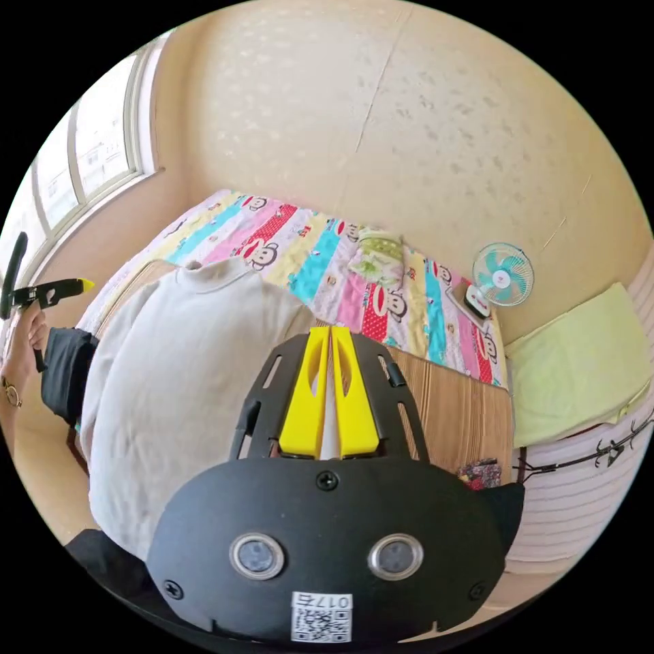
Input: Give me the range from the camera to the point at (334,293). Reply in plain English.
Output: Roughly 74.9 centimeters.
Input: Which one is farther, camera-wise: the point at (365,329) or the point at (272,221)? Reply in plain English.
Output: I'd go with the point at (272,221).
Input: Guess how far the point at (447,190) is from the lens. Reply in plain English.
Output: Estimated at 72.8 centimeters.
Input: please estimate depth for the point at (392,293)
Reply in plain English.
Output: The camera is 81.5 centimeters from the point at (392,293).
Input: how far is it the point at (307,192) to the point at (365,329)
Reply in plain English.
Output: Straight line: 95.4 centimeters.
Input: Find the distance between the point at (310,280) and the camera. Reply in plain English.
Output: Estimated at 75.9 centimeters.
